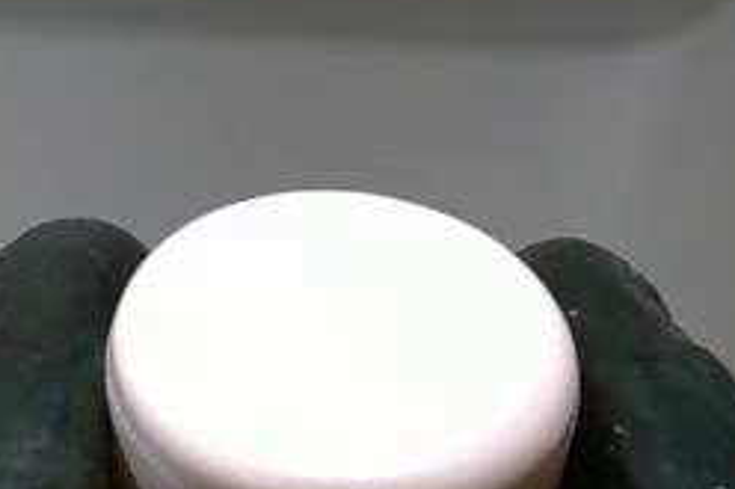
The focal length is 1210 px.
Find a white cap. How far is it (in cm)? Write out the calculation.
Location: (342, 374)
Edge pixels: (122, 446), (564, 446)
Apparent size = 564 - 122 = 442 px
True size ≈ 2.5 cm
Distance = focal length × true size / apparent size = 1210 × 2.5 / 442 = 6.8 cm
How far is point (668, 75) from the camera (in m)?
0.20
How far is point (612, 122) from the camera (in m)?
0.21
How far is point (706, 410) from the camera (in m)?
0.07
